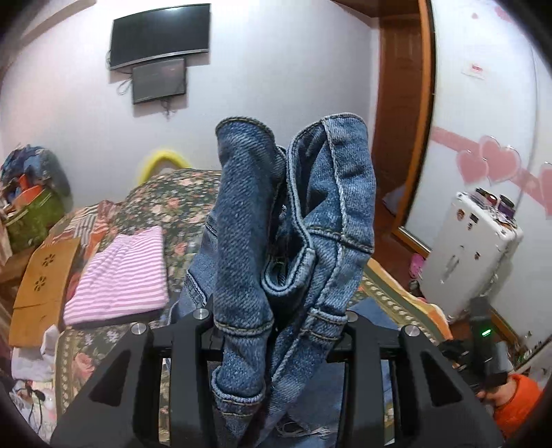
Query: is the floral bedspread near (173, 193) more distant from the lens than the spot at pixel (398, 323)
Return JSON.
Result: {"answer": true}
Query: How far from the camera would you say the spot at pixel (360, 85) is (millimetres)? Return JSON.
Result: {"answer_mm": 1799}
Query: Compute the depth of the spot at pixel (264, 111) in camera coordinates. In millimetres, please. Return JSON.
Result: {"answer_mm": 1587}
Query: From the camera's viewpoint, is the spot at pixel (338, 182) closer in than the spot at pixel (187, 378)? Return JSON.
Result: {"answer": false}
Query: When you look at this picture and think about how far things are from the camera, which would you say is nearer, the spot at pixel (172, 243) or the spot at pixel (335, 175)? Return JSON.
Result: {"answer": "spot at pixel (335, 175)"}
